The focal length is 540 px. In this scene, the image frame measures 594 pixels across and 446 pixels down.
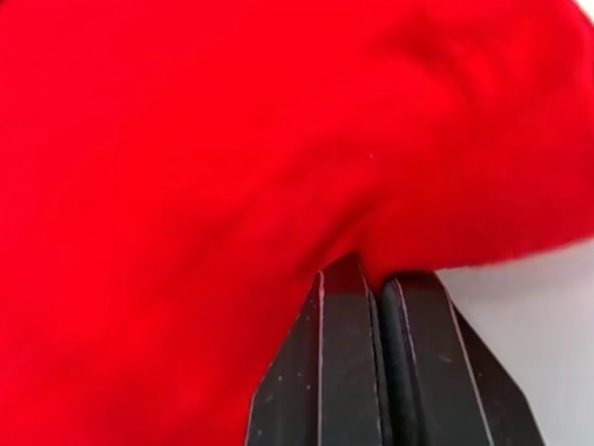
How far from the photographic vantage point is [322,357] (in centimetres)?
6.4

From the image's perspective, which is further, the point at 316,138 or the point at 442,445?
the point at 316,138

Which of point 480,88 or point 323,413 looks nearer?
point 323,413

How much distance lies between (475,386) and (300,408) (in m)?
0.020

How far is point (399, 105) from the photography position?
0.316ft

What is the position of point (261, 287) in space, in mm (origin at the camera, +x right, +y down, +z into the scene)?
(-7, 12, 104)

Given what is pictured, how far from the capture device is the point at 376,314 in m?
0.073

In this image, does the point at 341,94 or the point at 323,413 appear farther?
the point at 341,94

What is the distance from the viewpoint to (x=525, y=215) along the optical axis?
0.076 m

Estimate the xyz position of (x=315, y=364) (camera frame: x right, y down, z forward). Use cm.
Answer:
(0.2, 1.7, 6.4)

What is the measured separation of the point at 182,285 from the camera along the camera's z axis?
0.365ft

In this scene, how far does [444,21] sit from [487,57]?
0.011 m

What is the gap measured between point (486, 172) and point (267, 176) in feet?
0.144

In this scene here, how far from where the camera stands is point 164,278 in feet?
0.373

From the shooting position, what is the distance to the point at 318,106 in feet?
0.344

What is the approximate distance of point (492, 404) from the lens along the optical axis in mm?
60

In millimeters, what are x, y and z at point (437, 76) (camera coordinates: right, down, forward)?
(25, -26, 94)

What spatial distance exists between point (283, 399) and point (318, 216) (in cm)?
4.2

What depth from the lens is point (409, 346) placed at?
6.6cm
